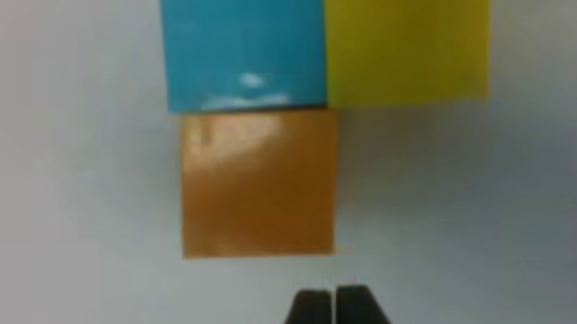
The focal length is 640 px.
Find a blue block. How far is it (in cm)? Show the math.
Position in the image: (244, 37)
Edge pixels: (164, 35), (323, 27)
Apparent size = √((323 − 164)² + (35 − 27)²) = 159 px
Real size ≈ 3.9 cm
Distance from the camera = focal length × real size / apparent size = 640 × 3.9 / 159 = 15.7 cm
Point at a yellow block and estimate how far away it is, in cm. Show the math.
Position in the image: (409, 5)
Edge pixels: (326, 27), (488, 20)
Apparent size = √((488 − 326)² + (27 − 20)²) = 162 px
Real size ≈ 3.9 cm
Distance from the camera = focal length × real size / apparent size = 640 × 3.9 / 162 = 15.4 cm
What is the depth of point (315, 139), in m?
0.16
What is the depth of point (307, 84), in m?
0.16
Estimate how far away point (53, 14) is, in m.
0.21
